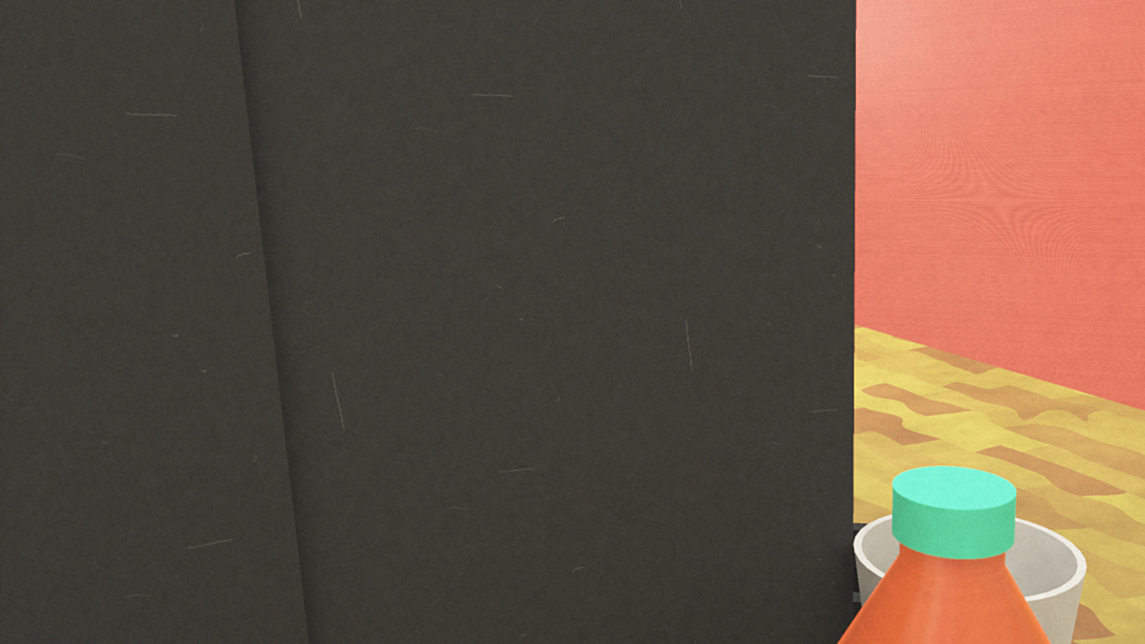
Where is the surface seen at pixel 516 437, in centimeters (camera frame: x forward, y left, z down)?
(37.8, 2.0, 4.1)

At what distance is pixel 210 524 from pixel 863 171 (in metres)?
3.299

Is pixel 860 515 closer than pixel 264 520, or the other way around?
pixel 264 520

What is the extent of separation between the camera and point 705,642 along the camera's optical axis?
42.6 cm

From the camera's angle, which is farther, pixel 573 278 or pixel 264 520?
pixel 573 278

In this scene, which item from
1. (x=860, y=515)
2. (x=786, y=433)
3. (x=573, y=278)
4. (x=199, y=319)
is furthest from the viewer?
(x=860, y=515)

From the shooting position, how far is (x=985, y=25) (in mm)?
3166

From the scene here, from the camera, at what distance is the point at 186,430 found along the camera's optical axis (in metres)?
0.321

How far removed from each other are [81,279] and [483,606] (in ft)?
0.583

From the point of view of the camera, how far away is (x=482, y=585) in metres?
0.383

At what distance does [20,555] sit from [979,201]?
3.324m

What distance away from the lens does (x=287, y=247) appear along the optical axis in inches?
13.19

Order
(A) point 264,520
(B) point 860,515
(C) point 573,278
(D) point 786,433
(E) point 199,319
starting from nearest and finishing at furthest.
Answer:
(E) point 199,319, (A) point 264,520, (C) point 573,278, (D) point 786,433, (B) point 860,515

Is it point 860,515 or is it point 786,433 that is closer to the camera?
point 786,433

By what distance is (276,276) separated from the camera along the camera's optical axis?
1.100ft

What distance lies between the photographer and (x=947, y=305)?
3.389 meters

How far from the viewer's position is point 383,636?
1.219 ft

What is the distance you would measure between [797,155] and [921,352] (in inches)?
31.56

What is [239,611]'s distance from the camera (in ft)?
1.115

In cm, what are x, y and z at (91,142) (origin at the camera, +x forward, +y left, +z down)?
(29.4, 13.2, -4.9)

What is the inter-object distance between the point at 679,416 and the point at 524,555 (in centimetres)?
7.7

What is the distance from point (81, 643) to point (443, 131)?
0.622 ft

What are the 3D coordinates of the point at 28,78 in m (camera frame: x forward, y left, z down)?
(0.283, 0.144, -0.065)
